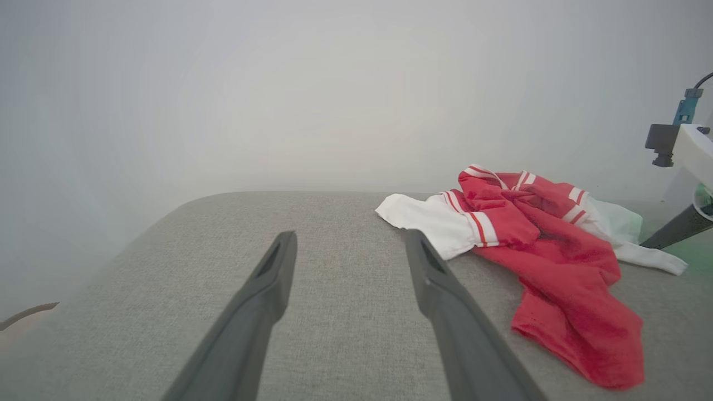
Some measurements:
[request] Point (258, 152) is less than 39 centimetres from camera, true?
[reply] no
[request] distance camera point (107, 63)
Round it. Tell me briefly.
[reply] Depth: 48 centimetres.
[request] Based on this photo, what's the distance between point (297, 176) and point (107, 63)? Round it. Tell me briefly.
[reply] Looks like 40 centimetres.
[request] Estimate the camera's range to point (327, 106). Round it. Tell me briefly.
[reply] It's roughly 51 centimetres from the lens.
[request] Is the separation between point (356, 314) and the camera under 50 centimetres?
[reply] yes
